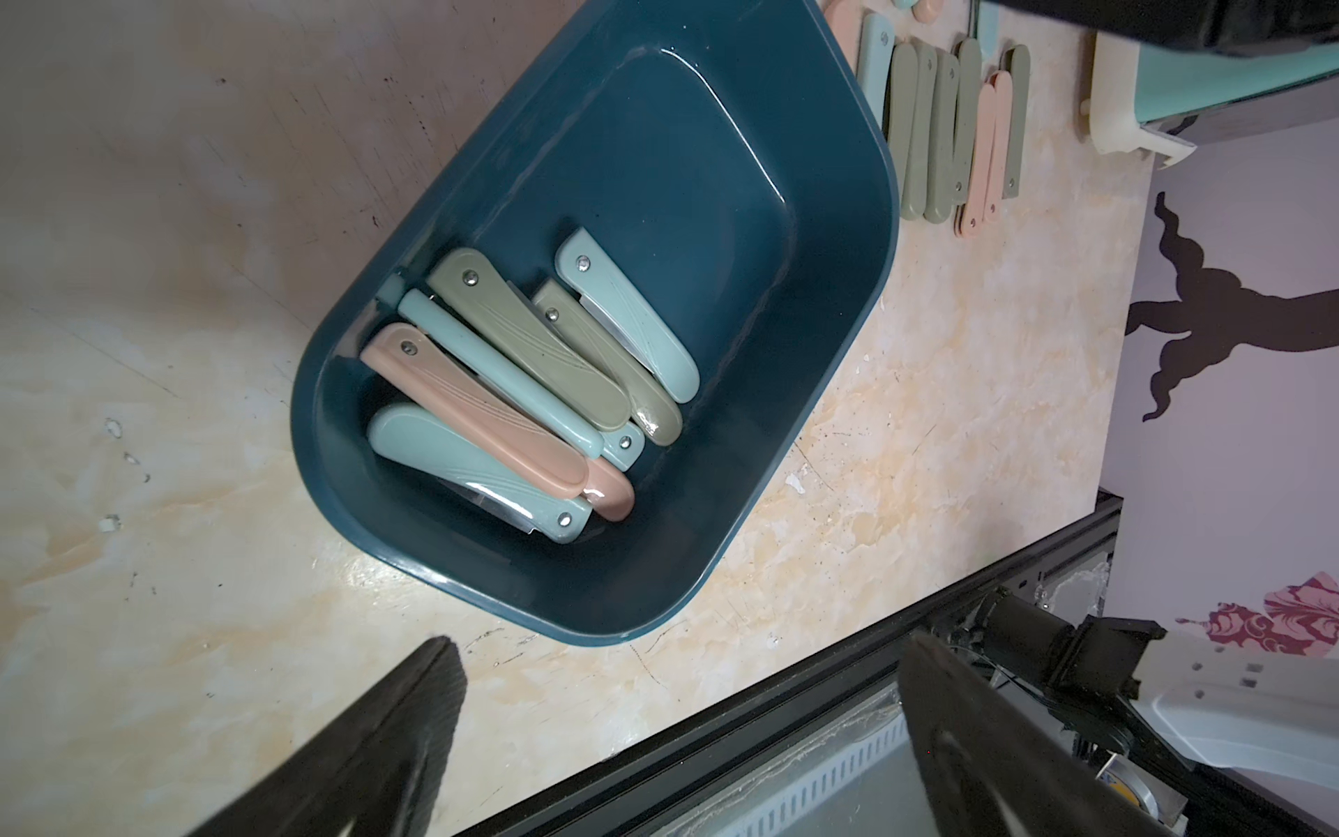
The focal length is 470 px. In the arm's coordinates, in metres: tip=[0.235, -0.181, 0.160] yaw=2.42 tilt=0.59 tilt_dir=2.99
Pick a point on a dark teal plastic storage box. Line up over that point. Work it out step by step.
Dark teal plastic storage box: pixel (685, 132)
Going straight down, the gripper lands at: (533, 490)
Error right in the picture ≈ 0.085 m
Error up in the picture ≈ 0.152 m
Picture right, in the arm's axes = (cos(yaw), sin(yaw)) = (cos(2.42), sin(2.42)) = (-0.751, 0.661)
Picture up, in the arm's axes = (-sin(yaw), cos(yaw)) = (-0.661, -0.751)
Move = error right × picture right + error up × picture up = 0.085 × (-0.751, 0.661) + 0.152 × (-0.661, -0.751) = (-0.164, -0.058) m
New position = tip + move = (0.235, -0.181) + (-0.164, -0.058) = (0.071, -0.239) m
Distance to move = √((-0.164)² + (-0.058)²) = 0.174 m
Already lined up (within 0.02 m)? 0.174 ≥ 0.02, so no
